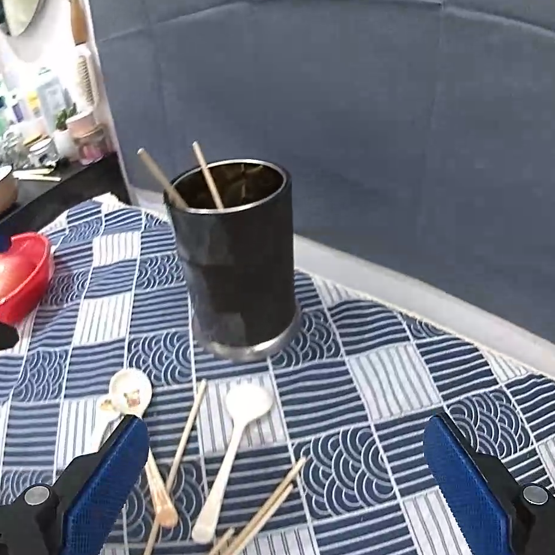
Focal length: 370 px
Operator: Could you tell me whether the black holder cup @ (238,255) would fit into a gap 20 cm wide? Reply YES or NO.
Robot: YES
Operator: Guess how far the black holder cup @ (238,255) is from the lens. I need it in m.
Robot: Estimated at 0.278 m.
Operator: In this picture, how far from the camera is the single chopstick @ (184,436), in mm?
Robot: Roughly 299 mm.
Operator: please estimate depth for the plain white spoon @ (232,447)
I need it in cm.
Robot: Estimated at 29.0 cm.
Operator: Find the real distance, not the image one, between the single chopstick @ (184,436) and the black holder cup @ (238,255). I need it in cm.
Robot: approx 15.8 cm
